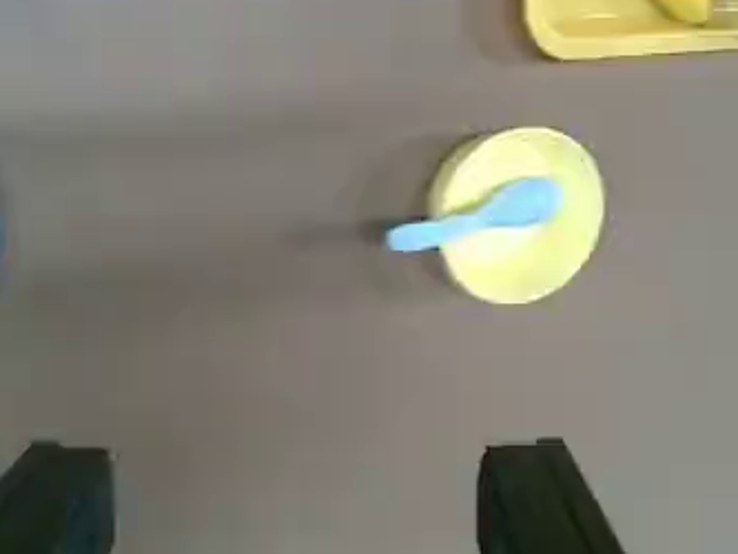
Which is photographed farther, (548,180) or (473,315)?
(473,315)

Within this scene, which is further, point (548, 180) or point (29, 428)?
point (548, 180)

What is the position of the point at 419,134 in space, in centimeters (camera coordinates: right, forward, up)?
(3.4, 56.8, 9.6)

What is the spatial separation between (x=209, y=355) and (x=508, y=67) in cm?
27.8

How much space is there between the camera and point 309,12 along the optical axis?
51.6cm

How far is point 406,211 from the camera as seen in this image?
1.911 ft

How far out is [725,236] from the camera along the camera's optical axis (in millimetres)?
685

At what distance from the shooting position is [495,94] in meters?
0.577

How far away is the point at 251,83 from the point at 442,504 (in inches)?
13.85

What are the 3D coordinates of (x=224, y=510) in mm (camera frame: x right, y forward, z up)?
(-99, 608, -160)

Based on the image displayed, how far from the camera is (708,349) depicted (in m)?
0.715

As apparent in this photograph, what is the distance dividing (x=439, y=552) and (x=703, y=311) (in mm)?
284

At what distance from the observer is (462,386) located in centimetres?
64.3

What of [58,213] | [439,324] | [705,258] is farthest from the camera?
[705,258]

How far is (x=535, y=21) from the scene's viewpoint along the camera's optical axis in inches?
21.11

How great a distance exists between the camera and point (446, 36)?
0.552m

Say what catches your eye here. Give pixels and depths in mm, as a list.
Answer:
- spoon [473, 220]: 547 mm
- yellow bowl [537, 269]: 586 mm
- yellow fruit tray [572, 16]: 576 mm

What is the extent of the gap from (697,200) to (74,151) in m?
0.460
